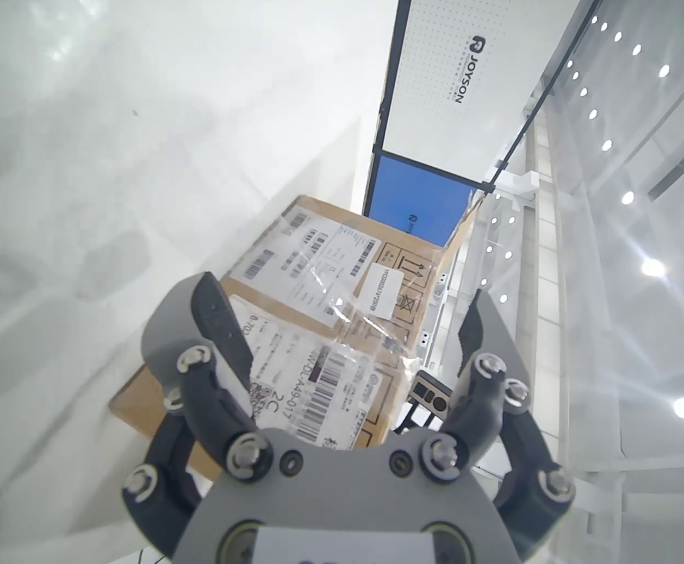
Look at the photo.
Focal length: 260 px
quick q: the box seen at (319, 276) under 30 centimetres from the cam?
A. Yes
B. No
A.

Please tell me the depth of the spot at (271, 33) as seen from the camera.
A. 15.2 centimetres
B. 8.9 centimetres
A.

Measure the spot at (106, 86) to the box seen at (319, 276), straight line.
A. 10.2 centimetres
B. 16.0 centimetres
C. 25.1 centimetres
B.

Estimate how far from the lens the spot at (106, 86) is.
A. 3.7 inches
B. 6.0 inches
A.

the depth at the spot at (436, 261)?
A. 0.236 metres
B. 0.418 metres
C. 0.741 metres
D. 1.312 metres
A.

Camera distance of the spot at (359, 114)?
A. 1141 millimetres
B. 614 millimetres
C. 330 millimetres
C.

